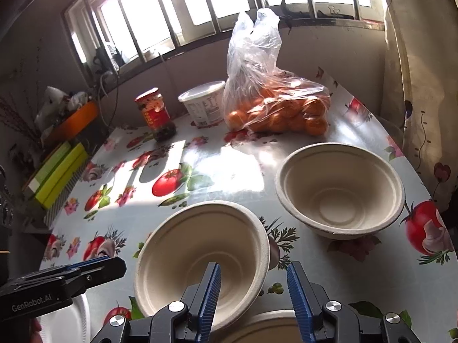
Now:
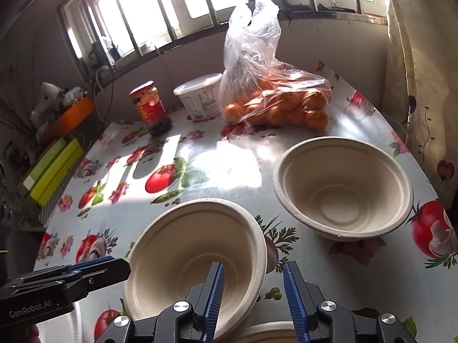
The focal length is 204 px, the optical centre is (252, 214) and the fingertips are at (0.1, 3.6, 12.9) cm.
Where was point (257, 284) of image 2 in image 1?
[260, 280]
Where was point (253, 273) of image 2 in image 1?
[257, 270]
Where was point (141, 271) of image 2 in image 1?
[151, 269]
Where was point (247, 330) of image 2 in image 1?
[252, 319]
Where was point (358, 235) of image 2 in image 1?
[352, 232]
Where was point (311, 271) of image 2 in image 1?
[311, 268]
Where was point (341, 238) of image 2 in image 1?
[338, 236]
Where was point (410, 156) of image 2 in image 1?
[405, 160]
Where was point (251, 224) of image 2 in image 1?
[255, 224]
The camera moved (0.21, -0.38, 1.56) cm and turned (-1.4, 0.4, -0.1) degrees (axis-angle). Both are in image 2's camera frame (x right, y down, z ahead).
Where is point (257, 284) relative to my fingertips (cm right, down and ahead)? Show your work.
Match in image 1: (260, 280)
Lens distortion: small
Corrected for the turn = (260, 280) rotated by (1.4, -0.4, 0.1) degrees = (258, 275)
Disparity in y = 275 - 284 = -9 px, too small to triangulate
Depth by eye: about 12.3 cm
Right of the camera: about 0.3 cm
Down from the camera: about 4.4 cm
From the fingertips = (right, down, depth) - fingertips = (0.3, 4.4, 12.3) - (0.1, 3.6, 12.9) = (0.2, 0.8, -0.6) cm
Between the fingers? yes
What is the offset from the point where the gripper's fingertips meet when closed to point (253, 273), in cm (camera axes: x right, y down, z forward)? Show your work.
Match in image 1: (257, 270)
Lens distortion: small
Corrected for the turn = (257, 270) rotated by (1.4, -0.4, 0.1) degrees = (255, 265)
Disparity in y = 265 - 273 = -8 px, too small to triangulate
Depth by eye: about 13.2 cm
Right of the camera = (x - centre x) * depth / focal length = (253 - 252) * 13.2 / 204 = 0.1 cm
Down from the camera = (y - centre y) * depth / focal length = (273 - 214) * 13.2 / 204 = 3.8 cm
From the fingertips = (right, down, depth) - fingertips = (0.1, 3.8, 13.2) - (0.1, 3.6, 12.9) = (0.0, 0.2, 0.3) cm
Between the fingers? yes
